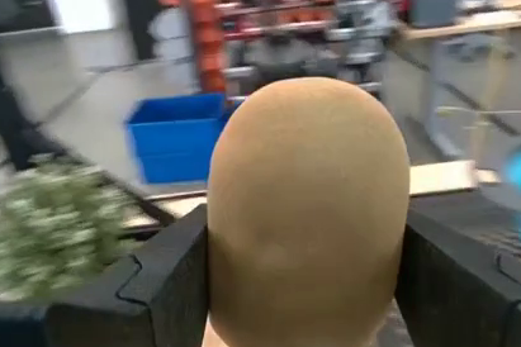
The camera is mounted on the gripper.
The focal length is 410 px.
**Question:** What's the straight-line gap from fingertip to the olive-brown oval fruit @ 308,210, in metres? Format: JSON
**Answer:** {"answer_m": 0.029}

